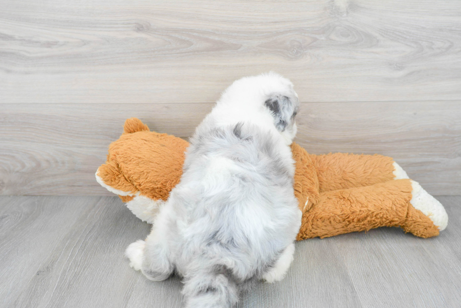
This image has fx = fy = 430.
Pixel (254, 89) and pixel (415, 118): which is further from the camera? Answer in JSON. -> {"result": "pixel (415, 118)"}
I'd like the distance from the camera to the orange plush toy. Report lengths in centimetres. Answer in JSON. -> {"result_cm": 66.1}
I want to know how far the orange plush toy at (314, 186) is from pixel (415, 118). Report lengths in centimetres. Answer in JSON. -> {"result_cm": 22.7}
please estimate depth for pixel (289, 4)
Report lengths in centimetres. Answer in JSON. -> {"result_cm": 68.0}
